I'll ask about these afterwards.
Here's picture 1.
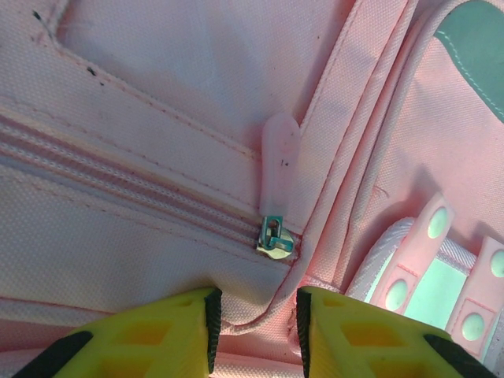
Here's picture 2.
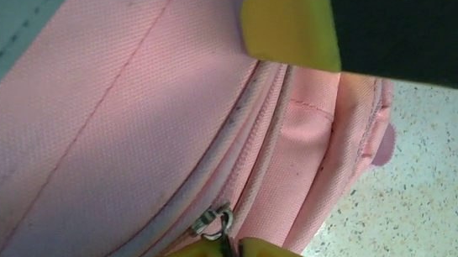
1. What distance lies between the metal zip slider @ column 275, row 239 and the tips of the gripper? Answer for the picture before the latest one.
I estimate 2.0 cm.
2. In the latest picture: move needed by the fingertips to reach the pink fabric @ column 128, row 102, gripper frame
To get to the pink fabric @ column 128, row 102: 2.5 cm left, 4.5 cm up and 0.4 cm forward.
